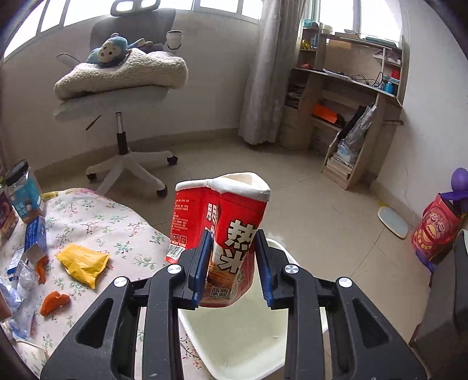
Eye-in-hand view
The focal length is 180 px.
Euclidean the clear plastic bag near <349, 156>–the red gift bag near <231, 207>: 121 cm
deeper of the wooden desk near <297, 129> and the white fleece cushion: the wooden desk
